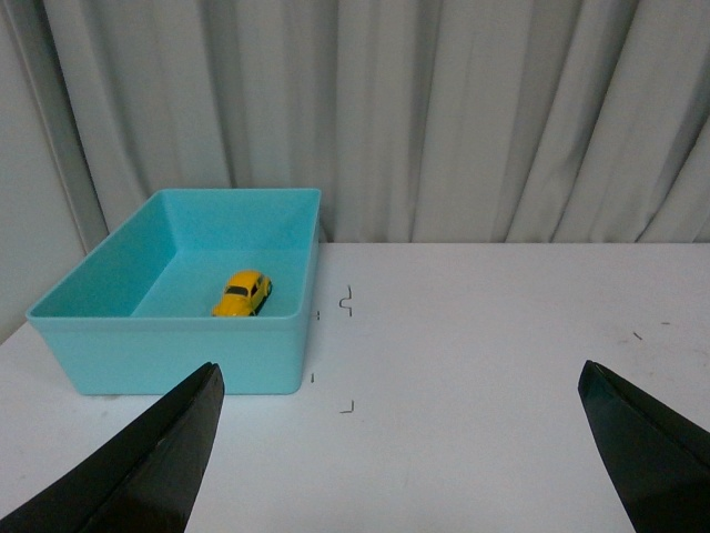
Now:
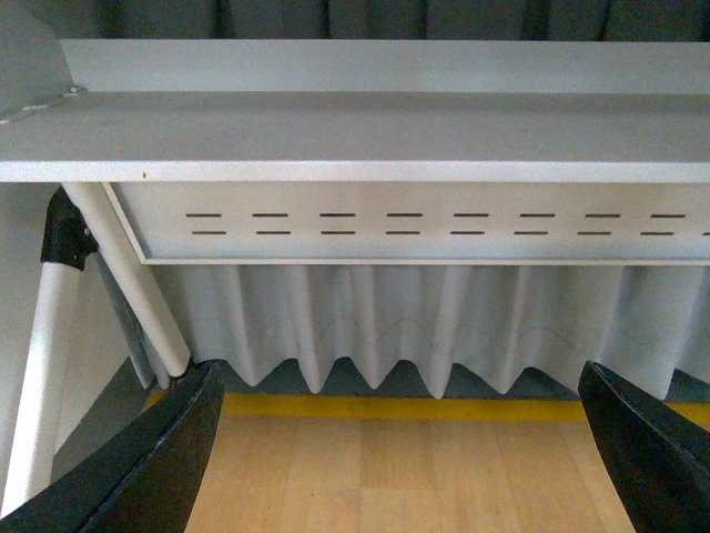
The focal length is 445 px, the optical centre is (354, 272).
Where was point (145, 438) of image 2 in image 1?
on the gripper
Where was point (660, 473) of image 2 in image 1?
on the gripper
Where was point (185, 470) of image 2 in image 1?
on the gripper
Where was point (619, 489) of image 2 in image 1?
on the gripper
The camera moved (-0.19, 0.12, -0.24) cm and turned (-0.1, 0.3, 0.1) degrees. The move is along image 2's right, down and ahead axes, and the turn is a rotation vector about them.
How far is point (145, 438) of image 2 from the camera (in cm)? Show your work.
Match in image 1: it moves with the camera, so can't triangulate
Depth by eye: about 7.4 cm
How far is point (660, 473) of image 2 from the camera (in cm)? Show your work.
Match in image 1: it moves with the camera, so can't triangulate
Depth by eye: about 7.5 cm
